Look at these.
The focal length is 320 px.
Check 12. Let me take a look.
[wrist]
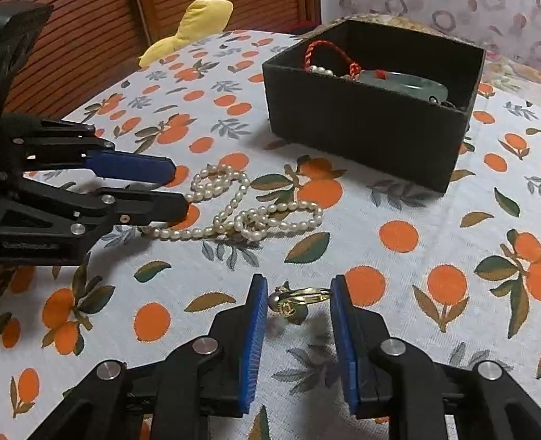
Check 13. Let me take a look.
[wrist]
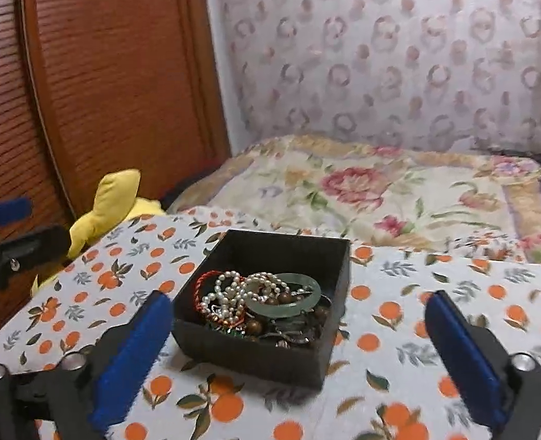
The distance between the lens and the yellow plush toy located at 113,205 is 0.633 metres.
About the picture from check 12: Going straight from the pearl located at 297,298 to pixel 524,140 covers 0.224 metres.
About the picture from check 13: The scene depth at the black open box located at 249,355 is 0.222 metres.
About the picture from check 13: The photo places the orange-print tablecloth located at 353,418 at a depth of 0.196 metres.
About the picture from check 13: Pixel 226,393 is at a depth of 0.232 metres.
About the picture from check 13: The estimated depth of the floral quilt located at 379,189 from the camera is 1.059 metres.
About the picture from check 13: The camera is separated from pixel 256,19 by 1.880 metres.
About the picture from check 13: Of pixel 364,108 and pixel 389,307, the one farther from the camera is pixel 364,108.
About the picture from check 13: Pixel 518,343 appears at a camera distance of 0.204 metres.
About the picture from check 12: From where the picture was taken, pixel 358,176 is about 0.189 metres away.
